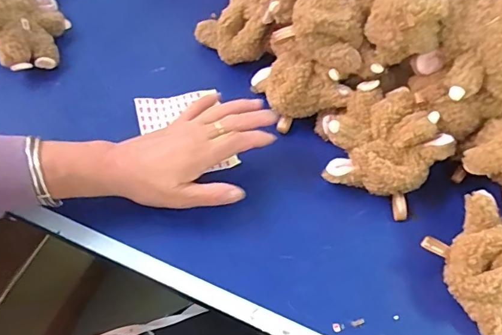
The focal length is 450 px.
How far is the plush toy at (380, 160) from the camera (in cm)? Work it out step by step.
Edges: (324, 117), (420, 187)
Physical size ≈ 12.9 cm
Size in pixels = sqrt((420 - 324)^2 + (187 - 117)^2) = 119 px
Distance from the camera = focal length * physical size / size in pixels = 450 * 12.9 / 119 = 48.8 cm
